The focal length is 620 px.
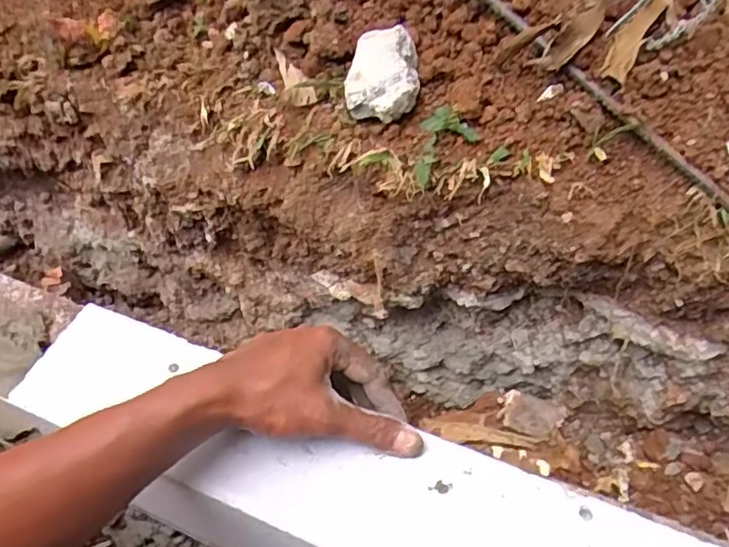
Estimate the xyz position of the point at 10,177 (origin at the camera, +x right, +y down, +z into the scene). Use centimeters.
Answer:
(-54.5, -14.8, 95.8)

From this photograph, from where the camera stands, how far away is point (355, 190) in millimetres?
668

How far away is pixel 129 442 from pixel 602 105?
0.480m

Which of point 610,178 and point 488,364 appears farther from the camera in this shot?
point 488,364

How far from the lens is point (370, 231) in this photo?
689mm

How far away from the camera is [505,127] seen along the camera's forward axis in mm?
594

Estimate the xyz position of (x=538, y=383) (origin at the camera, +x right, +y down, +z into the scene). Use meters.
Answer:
(0.229, 0.144, 0.818)

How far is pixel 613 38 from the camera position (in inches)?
22.40

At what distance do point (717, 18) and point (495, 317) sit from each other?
39.7 cm

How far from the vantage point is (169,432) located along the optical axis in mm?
369

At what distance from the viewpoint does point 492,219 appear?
62.9 cm

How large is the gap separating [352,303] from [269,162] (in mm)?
216

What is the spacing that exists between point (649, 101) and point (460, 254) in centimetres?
23.3

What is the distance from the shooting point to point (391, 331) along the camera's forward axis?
83.6cm

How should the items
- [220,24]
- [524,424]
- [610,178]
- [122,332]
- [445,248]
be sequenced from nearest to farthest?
[122,332] → [610,178] → [445,248] → [220,24] → [524,424]

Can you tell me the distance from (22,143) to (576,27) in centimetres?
70.4

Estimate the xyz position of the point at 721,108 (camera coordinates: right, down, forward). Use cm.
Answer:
(31.0, -14.3, 54.0)

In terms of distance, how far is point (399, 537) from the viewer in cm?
39.2

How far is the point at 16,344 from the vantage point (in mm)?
767

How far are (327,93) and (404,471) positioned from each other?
1.349 feet

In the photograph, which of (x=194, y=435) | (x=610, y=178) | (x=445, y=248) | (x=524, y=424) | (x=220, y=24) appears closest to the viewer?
(x=194, y=435)

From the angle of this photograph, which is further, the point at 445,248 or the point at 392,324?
the point at 392,324

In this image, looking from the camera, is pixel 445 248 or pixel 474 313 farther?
pixel 474 313
